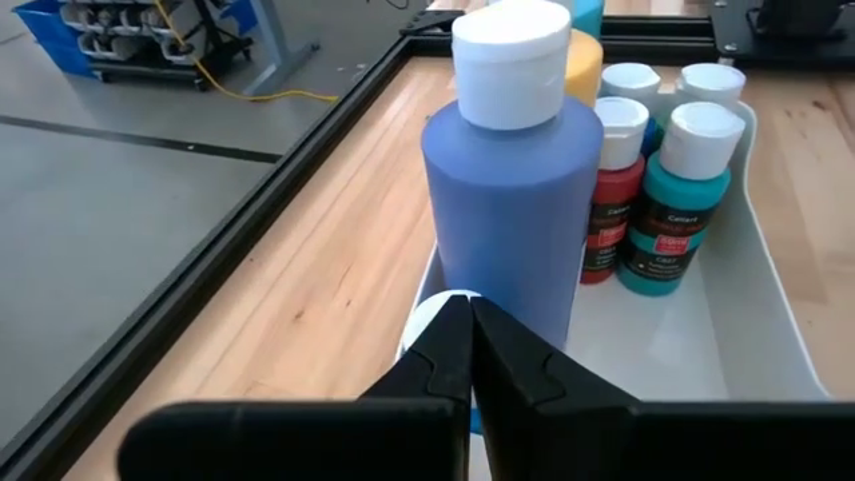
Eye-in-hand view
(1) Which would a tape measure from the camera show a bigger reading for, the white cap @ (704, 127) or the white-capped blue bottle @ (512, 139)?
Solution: The white cap
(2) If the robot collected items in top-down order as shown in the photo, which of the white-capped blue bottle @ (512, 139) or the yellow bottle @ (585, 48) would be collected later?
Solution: The white-capped blue bottle
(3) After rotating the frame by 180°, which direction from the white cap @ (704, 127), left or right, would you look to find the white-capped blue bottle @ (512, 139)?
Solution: Right
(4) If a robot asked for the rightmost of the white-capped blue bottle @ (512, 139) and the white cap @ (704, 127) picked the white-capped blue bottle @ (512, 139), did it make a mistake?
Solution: Yes
